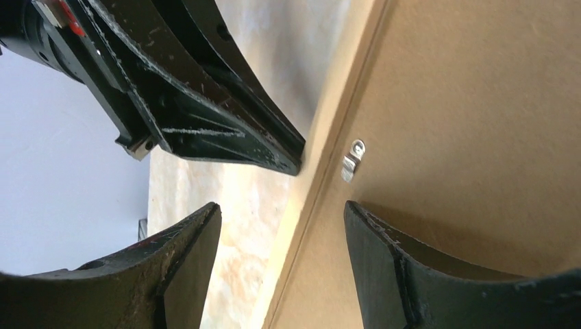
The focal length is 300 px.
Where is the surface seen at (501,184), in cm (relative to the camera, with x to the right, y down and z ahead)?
(7.2, 0.6, 10.0)

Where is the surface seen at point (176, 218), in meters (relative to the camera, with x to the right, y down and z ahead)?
(-0.172, 0.078, 0.443)

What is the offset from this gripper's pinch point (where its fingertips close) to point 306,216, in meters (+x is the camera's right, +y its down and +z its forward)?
(0.013, 0.009, 0.028)

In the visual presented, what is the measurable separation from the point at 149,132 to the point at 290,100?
9.2 cm

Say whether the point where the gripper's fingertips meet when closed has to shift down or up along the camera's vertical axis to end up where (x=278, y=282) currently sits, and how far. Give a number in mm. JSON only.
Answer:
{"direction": "down", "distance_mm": 57}

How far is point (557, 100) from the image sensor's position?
89mm

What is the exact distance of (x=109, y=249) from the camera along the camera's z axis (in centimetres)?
66.5

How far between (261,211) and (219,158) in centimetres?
8.7

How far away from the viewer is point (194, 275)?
107 mm

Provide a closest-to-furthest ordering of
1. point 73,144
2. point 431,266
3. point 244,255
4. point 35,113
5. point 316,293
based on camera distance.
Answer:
point 431,266 → point 316,293 → point 244,255 → point 35,113 → point 73,144

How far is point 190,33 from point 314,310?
6.75 inches

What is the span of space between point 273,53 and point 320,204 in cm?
12.0

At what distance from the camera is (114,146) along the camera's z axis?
566mm

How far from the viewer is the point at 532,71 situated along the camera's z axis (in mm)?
93

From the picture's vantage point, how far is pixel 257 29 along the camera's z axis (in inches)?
9.26

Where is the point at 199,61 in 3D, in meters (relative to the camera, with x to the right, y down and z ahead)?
(-0.048, -0.056, 0.156)

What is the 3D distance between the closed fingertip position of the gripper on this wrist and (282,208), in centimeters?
7.1

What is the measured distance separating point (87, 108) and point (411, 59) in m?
0.567

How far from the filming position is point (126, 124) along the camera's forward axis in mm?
158

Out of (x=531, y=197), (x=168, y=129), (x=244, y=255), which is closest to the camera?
(x=531, y=197)

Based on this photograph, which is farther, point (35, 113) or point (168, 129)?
point (35, 113)

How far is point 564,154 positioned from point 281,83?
0.541ft

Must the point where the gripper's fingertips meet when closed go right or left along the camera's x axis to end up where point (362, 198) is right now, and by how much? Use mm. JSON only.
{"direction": "right", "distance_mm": 40}

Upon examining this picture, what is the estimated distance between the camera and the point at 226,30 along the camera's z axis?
0.506 ft

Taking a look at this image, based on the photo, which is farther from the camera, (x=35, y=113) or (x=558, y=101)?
(x=35, y=113)

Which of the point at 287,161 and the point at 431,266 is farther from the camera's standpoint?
the point at 287,161

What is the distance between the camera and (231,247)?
0.293 metres
